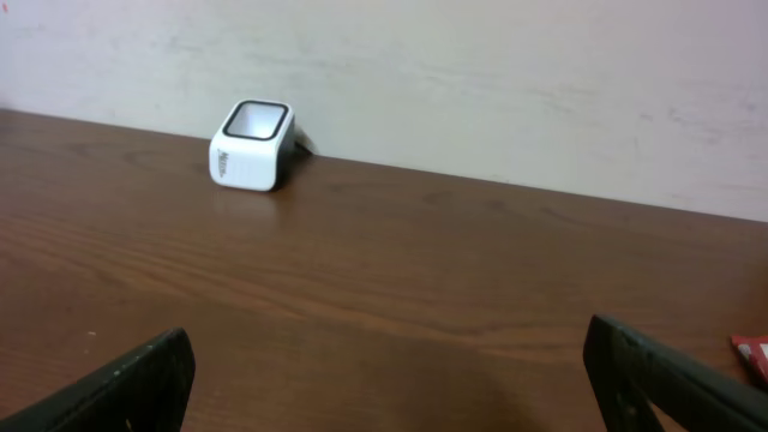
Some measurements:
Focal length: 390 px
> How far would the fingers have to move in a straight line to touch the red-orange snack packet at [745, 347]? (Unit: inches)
16.0 inches.
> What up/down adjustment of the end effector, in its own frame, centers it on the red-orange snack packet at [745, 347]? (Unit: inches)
6.8 inches down.
